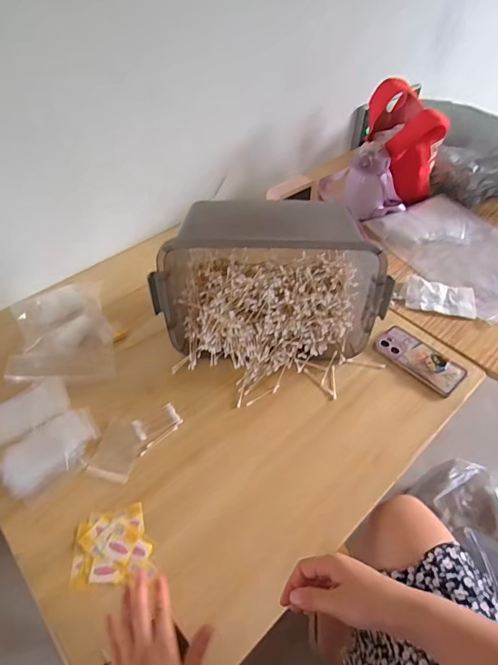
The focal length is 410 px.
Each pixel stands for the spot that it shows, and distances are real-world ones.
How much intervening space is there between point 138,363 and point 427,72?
5.226ft

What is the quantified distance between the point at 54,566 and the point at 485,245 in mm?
1093

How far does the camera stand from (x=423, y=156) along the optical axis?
1045 mm

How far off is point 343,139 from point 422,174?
36.3 cm

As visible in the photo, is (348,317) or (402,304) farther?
(402,304)

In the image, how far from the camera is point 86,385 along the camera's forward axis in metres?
0.72

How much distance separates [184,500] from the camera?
64.7cm

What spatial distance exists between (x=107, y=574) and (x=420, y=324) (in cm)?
69.9

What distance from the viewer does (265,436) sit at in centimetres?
69.4

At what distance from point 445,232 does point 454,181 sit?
18.0 cm

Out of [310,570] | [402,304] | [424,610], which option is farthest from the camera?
[402,304]

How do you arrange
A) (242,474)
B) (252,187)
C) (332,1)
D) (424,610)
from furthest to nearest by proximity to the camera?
(332,1) > (252,187) > (242,474) > (424,610)

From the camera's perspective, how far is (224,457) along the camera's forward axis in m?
0.68

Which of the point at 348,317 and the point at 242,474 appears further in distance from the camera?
the point at 348,317

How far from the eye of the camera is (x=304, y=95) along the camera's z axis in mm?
1151

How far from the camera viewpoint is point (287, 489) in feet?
2.19

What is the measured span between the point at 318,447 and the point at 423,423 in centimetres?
18.0

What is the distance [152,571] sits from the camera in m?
0.55

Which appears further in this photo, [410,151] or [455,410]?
[410,151]

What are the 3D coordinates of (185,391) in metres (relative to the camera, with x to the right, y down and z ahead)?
(-0.113, 0.105, 0.723)

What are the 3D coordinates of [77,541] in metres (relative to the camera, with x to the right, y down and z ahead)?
(-0.239, 0.291, 0.568)

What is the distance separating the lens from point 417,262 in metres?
0.97

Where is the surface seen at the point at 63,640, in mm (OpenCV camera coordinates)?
(-226, 374, 496)
